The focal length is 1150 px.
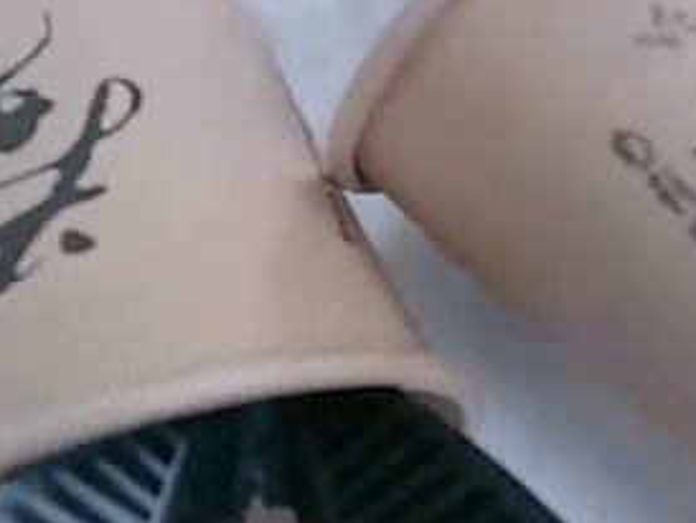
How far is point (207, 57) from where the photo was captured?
0.420ft

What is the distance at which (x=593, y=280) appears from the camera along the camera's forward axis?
4.22 inches

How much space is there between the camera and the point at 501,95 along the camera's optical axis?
4.02 inches

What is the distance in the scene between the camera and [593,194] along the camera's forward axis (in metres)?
0.102

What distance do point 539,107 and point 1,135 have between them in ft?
0.177

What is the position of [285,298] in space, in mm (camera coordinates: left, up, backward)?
(6, -3, -107)

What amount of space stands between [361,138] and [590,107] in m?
0.028

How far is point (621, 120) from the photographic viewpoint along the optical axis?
0.320ft

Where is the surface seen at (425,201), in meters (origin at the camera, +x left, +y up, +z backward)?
(-0.008, 0.006, -0.118)

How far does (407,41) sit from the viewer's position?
10.4 centimetres

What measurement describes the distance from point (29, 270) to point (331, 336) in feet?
0.093

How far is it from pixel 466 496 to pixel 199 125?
4.6 cm

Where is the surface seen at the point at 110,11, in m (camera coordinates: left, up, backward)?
(0.027, 0.028, -0.126)

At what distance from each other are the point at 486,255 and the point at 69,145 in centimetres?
4.3

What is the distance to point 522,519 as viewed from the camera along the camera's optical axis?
0.099 m

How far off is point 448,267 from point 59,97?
0.063m

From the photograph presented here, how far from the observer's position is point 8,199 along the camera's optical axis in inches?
4.35

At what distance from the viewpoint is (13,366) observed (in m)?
0.100
